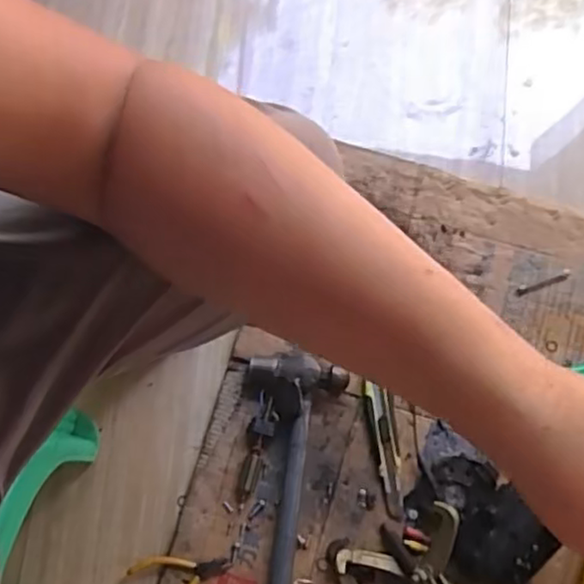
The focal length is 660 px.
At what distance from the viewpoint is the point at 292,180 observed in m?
0.294

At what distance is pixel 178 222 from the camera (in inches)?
12.02

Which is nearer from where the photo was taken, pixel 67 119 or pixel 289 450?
pixel 67 119

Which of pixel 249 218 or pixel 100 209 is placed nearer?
pixel 249 218

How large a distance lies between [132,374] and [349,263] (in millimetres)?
599

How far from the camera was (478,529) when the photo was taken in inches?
30.37

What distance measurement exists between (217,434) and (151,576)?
185 mm

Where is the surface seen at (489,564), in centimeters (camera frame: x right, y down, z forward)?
(22.1, 30.8, 75.5)

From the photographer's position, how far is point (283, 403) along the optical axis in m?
0.804

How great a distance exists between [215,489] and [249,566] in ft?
0.324

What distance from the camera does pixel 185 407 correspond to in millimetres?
819

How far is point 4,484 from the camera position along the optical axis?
0.489m

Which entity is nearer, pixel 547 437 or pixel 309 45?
pixel 547 437

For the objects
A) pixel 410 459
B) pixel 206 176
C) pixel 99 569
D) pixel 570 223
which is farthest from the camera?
pixel 570 223

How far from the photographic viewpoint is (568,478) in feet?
0.783

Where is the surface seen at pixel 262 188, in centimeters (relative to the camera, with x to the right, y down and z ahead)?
(-1.3, -4.4, 29.2)

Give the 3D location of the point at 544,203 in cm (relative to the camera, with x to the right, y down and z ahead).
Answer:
(33.3, -11.6, 95.0)

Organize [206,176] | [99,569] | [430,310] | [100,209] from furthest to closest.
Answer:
[99,569]
[100,209]
[206,176]
[430,310]

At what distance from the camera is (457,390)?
26.1 centimetres

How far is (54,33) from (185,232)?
0.102m

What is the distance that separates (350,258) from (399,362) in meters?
0.047

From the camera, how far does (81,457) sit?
28.43 inches

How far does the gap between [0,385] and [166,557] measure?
0.400 meters
